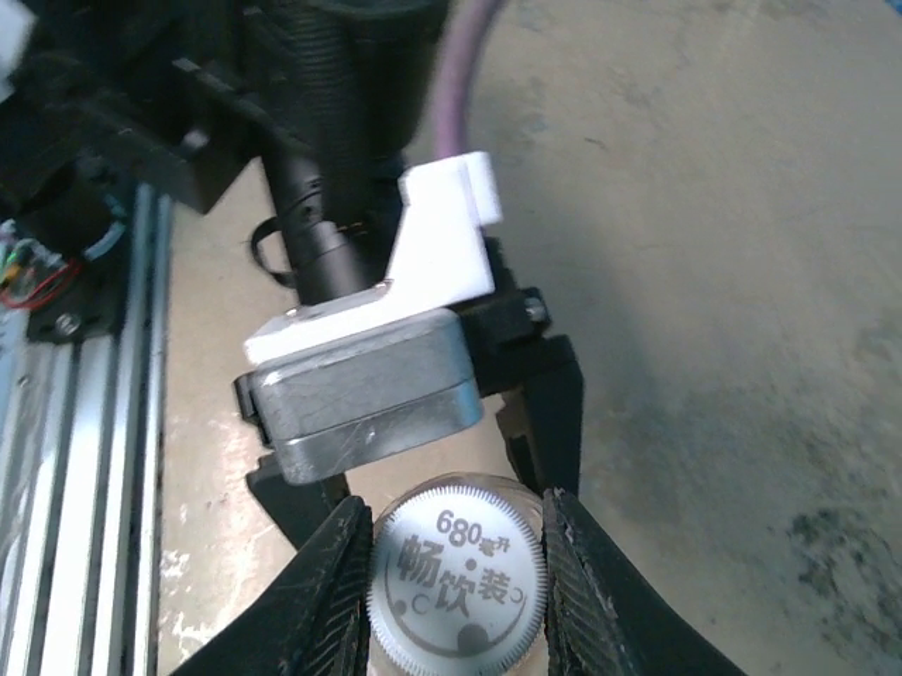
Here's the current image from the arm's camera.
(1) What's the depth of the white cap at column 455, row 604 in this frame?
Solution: 8.1 cm.
